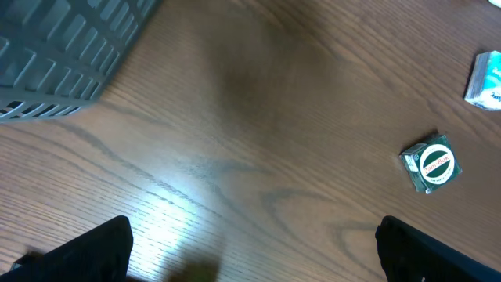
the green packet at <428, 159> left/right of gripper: right
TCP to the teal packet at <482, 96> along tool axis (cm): 27.9
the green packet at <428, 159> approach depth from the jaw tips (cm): 23.4
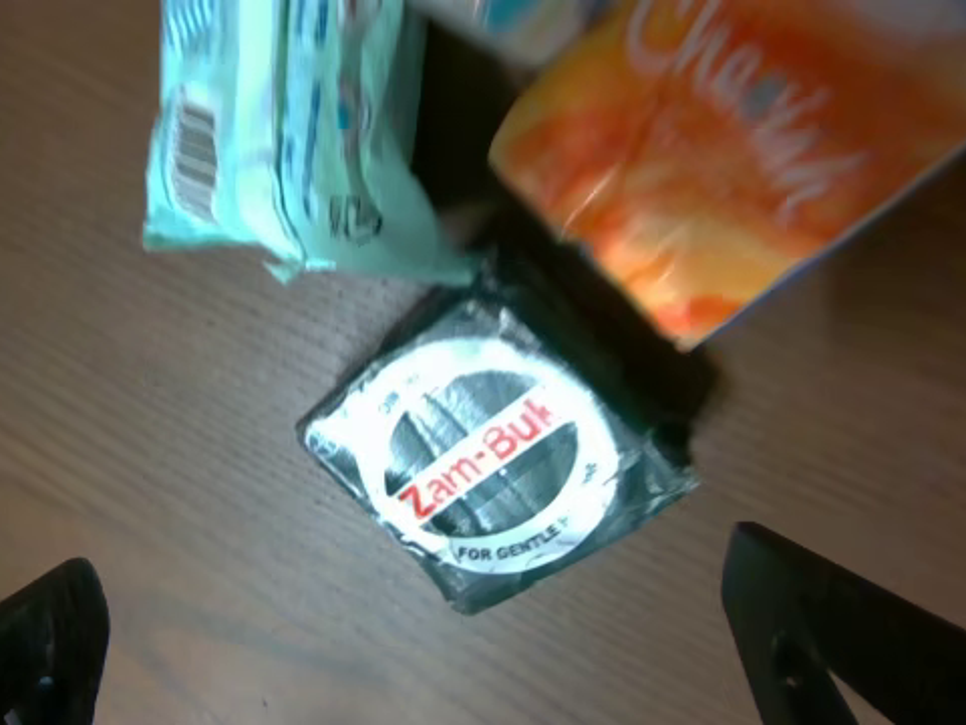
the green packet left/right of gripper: left
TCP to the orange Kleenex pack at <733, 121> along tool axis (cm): 3.0
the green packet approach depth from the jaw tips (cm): 4.4
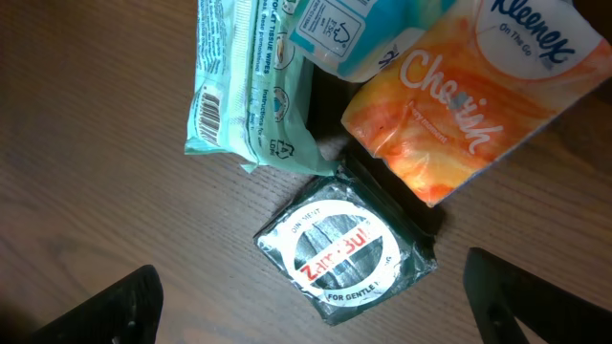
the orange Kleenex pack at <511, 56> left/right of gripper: right
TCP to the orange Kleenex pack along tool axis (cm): 3.1
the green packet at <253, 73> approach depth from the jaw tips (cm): 4.7
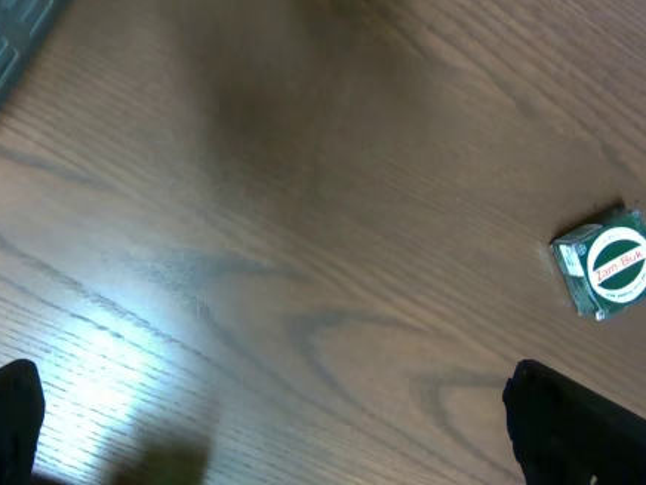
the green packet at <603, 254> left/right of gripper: right
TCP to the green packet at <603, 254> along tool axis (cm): 23.3
